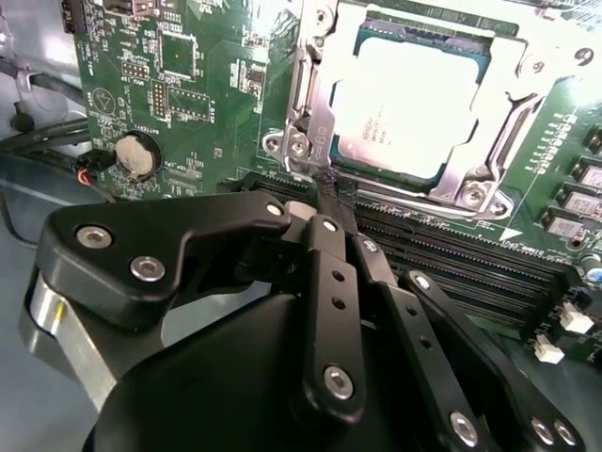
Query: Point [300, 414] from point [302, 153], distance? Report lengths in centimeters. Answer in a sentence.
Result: The direct distance between point [300, 414] and point [302, 153] works out to 10.7 cm.
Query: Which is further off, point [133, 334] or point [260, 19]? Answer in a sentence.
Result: Of point [133, 334] and point [260, 19], the more distant from the viewpoint is point [260, 19].
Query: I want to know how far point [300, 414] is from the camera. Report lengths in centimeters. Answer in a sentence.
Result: Measured from the camera, point [300, 414] is 6.1 cm away.
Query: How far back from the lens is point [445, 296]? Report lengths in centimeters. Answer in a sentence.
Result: Measured from the camera, point [445, 296] is 11.6 cm away.
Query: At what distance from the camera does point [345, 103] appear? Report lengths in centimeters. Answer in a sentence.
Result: Relative to the camera, point [345, 103] sits at a depth of 13.3 cm.
